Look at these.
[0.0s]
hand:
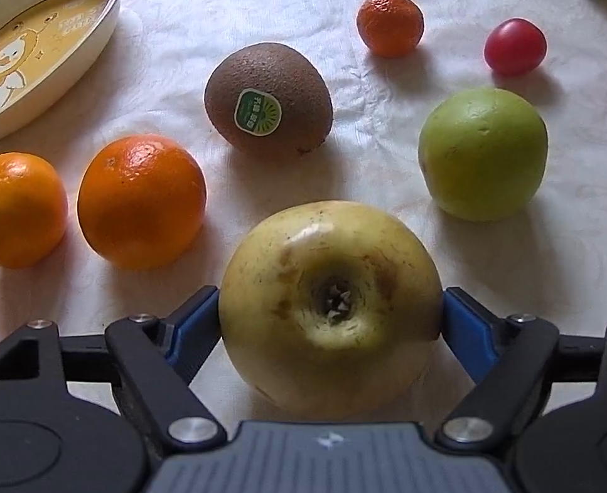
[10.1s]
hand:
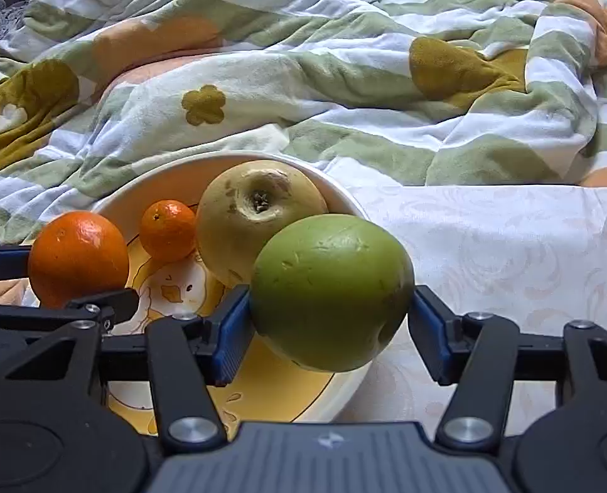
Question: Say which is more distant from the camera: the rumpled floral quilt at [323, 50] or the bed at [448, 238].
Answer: the rumpled floral quilt

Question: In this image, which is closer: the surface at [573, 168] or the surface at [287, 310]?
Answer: the surface at [287, 310]

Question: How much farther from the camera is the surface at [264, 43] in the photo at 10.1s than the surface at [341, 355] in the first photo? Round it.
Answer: 62 cm

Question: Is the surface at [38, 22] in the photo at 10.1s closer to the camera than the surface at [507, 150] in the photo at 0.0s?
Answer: no

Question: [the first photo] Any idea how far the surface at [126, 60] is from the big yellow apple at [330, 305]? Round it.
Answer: 24 cm

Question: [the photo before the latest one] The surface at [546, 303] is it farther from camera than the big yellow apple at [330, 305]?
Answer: yes

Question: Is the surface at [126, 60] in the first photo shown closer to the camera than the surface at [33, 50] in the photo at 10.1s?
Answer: yes

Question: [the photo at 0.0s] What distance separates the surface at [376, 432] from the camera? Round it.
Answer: 6 cm

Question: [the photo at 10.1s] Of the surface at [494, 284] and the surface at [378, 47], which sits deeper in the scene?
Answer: the surface at [378, 47]

